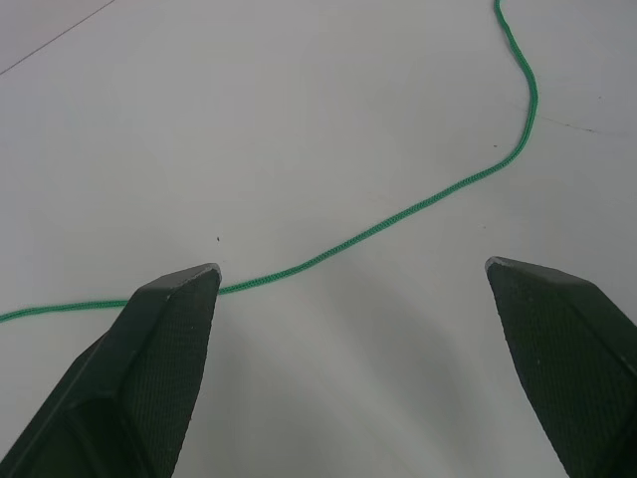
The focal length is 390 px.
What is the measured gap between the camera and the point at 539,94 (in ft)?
0.651

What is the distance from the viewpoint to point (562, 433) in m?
0.071

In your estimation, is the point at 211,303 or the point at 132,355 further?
the point at 211,303

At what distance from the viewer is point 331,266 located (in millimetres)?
163

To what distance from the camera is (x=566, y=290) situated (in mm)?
72

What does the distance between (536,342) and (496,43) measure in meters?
0.204

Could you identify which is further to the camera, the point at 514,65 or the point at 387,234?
the point at 514,65

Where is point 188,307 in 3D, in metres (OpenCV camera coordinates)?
(-0.026, 0.014, 0.079)

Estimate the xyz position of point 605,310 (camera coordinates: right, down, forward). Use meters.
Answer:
(0.050, 0.012, 0.067)

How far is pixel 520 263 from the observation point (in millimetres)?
93

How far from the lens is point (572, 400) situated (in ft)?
0.223

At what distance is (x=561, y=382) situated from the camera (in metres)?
0.071

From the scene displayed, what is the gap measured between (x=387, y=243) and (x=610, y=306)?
10.0 cm

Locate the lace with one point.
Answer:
(399,215)

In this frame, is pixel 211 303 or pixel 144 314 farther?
pixel 211 303

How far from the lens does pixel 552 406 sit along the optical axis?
74 millimetres

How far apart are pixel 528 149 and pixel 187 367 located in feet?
0.582
